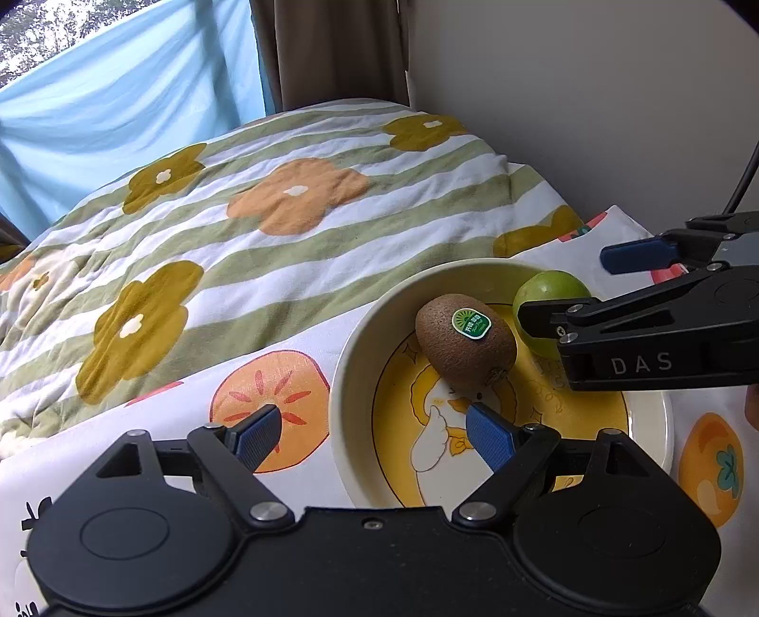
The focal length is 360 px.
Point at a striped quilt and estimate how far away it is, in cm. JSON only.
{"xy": [254, 234], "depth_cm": 59.9}
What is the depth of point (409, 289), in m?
0.217
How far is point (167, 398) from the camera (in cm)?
22.2
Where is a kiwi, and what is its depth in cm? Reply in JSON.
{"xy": [467, 363], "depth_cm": 18.1}
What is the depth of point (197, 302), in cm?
49.7
